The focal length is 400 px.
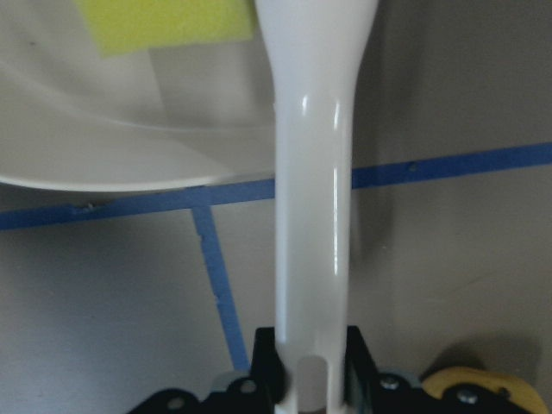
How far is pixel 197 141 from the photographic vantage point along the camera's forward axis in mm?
174

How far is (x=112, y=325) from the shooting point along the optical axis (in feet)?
0.75

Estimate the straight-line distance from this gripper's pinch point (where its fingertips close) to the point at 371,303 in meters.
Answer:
0.06

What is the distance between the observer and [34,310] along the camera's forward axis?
0.747 feet

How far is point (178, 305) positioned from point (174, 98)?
0.369 feet

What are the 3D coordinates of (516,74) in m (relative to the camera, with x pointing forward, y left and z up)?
(0.157, -0.093, 0.051)

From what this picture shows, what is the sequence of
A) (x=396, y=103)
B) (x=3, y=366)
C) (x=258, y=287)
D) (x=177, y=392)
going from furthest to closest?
1. (x=3, y=366)
2. (x=258, y=287)
3. (x=396, y=103)
4. (x=177, y=392)

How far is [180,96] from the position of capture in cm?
16.7

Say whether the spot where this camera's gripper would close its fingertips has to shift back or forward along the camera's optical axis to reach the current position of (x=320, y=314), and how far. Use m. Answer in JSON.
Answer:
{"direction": "back", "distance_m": 0.029}

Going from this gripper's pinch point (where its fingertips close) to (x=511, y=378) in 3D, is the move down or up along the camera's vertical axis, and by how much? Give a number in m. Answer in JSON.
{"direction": "down", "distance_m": 0.025}

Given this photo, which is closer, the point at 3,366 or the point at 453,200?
the point at 453,200

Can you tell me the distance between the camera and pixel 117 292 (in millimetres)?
217

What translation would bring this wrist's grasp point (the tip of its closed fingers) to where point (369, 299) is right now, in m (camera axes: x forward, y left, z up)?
(0.046, -0.035, 0.011)

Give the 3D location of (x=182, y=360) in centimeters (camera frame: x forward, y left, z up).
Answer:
(23.5, 5.8, -9.2)

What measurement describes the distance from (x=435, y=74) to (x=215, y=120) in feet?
0.30

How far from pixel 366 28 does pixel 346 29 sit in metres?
0.01

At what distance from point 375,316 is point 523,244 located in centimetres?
7.9

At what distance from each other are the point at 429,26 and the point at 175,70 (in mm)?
101

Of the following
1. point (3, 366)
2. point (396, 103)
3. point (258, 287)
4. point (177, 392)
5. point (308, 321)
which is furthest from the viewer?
point (3, 366)

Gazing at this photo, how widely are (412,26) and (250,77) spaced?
6.5 centimetres

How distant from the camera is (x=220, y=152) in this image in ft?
0.57

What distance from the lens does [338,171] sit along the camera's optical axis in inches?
4.86

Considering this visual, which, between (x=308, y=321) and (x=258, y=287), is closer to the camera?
(x=308, y=321)

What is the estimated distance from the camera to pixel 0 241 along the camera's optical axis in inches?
8.19

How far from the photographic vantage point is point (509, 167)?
0.17 m

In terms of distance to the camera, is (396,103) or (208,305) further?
(208,305)

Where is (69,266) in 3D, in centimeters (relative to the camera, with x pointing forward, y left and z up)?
(21.2, 11.3, -3.3)
